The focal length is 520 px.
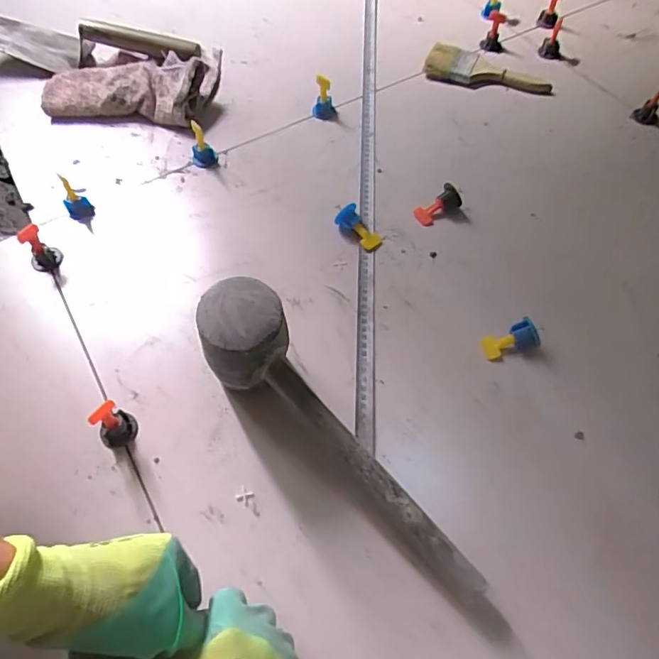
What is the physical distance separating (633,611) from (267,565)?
0.962ft

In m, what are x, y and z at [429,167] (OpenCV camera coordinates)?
(0.126, -0.205, 0.650)

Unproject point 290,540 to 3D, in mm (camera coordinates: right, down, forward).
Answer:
(-34, 180, 441)

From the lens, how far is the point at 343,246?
60.1 centimetres

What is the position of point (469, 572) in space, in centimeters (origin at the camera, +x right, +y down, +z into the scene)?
(10.6, 18.4, 39.1)

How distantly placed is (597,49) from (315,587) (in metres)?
0.802

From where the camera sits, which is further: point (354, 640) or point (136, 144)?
point (136, 144)

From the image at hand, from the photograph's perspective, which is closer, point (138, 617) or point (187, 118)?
point (138, 617)

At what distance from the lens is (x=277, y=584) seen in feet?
1.383

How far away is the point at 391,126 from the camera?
2.299 feet

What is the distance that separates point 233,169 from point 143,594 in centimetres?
52.5

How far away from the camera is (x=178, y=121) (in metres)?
0.706

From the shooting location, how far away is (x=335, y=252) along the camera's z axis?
597 millimetres

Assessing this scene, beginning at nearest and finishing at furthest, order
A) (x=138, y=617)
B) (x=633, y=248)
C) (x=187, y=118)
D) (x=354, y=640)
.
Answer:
1. (x=138, y=617)
2. (x=354, y=640)
3. (x=633, y=248)
4. (x=187, y=118)

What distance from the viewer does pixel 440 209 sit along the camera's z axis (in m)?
0.613

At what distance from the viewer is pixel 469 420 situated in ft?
1.610

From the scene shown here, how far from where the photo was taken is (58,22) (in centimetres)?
81.8

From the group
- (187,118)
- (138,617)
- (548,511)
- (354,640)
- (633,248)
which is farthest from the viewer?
(187,118)

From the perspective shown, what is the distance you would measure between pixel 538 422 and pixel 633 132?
0.437m

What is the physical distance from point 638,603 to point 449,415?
0.677 feet

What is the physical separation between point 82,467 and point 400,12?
0.783 meters

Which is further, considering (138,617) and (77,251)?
(77,251)

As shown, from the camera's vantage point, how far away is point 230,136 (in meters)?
0.702
